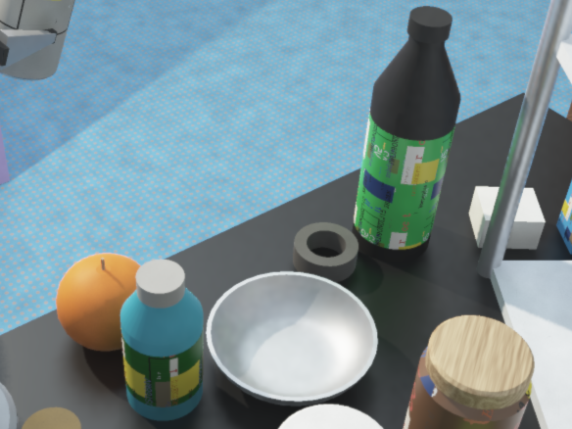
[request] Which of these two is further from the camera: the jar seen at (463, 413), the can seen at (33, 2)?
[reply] can
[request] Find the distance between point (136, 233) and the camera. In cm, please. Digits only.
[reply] 214.2
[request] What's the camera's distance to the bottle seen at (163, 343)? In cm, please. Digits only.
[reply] 56.4
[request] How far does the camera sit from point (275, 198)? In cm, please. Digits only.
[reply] 227.2
